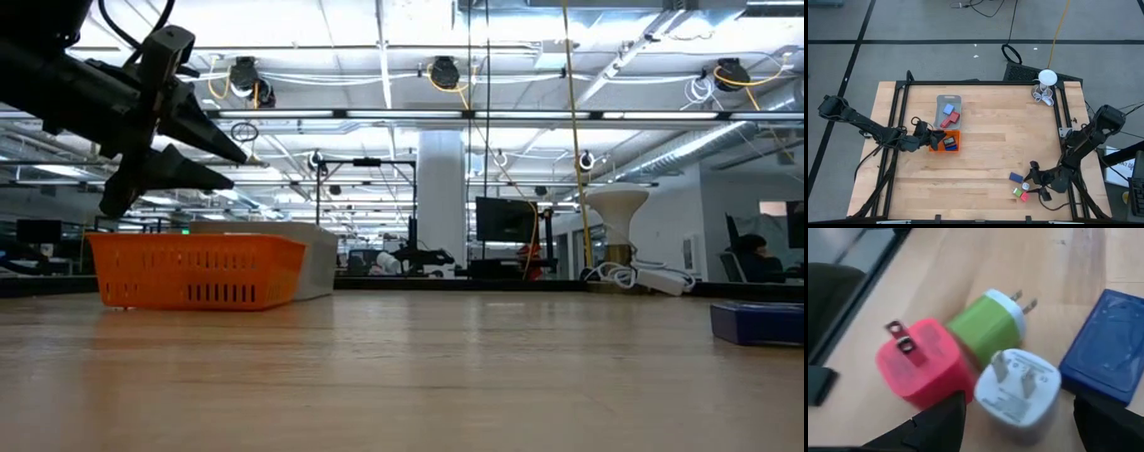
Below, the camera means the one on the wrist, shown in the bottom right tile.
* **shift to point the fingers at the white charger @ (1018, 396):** 0.1 in left, then 0.3 in up
